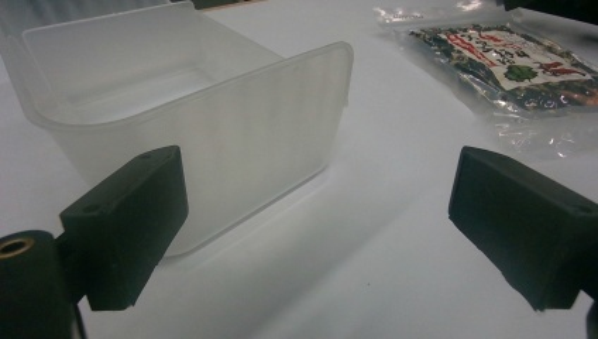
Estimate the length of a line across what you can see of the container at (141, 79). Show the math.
Actual size ≈ 13.5 cm
Edge pixels: (42, 127), (336, 129)
Apparent size = √((336 - 42)² + (129 - 127)²) = 294 px
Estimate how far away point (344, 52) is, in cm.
14.3
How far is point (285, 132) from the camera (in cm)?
15.0
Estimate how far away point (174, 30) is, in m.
0.27
